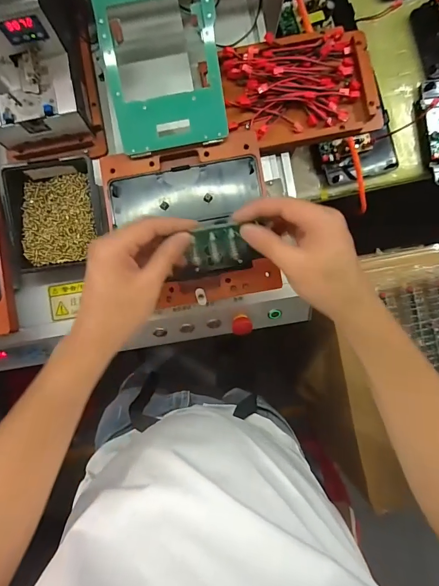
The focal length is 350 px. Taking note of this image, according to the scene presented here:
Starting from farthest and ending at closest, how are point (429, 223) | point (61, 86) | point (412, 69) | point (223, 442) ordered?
point (429, 223) → point (412, 69) → point (61, 86) → point (223, 442)

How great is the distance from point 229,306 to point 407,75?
544 mm

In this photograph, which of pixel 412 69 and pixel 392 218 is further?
pixel 392 218

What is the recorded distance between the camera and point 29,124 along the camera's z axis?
1.372 feet

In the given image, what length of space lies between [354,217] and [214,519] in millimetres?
775

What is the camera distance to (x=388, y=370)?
1.094ft

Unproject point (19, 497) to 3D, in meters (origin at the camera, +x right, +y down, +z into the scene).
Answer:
(-0.172, 0.175, 0.295)

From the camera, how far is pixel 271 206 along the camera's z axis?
0.305m

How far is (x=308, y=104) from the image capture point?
0.470 metres

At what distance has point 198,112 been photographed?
403 mm

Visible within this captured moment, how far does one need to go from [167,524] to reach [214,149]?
394mm

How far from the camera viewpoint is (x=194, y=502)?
308 mm

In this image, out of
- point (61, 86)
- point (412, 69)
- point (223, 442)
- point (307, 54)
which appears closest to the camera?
point (223, 442)

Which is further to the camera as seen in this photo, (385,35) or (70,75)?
(385,35)

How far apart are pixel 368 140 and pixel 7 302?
62.4cm

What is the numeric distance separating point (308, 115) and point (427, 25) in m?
0.371

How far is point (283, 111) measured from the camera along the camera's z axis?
47.5 cm

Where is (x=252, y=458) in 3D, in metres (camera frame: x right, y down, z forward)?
(0.032, 0.164, 0.356)

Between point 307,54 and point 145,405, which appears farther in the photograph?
point 145,405

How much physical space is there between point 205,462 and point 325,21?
2.340 ft

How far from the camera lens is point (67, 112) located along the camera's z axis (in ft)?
1.330

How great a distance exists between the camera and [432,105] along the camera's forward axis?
2.027 ft

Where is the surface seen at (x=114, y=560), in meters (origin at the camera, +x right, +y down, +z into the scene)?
(-0.080, 0.201, 0.265)
